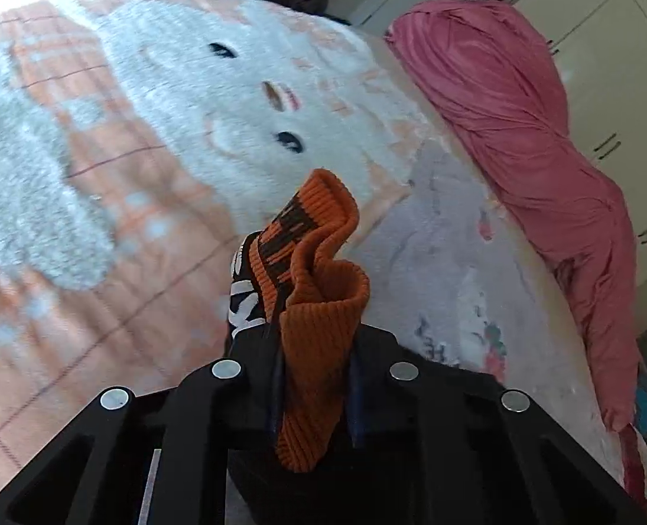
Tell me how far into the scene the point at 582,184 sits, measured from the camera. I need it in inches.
37.3 in.
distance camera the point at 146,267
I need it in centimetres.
16.7 cm.
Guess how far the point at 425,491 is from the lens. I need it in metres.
0.049 m.
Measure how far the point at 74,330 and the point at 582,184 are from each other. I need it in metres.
1.284 m.
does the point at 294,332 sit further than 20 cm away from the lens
No.
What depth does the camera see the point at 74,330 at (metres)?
0.127 m.
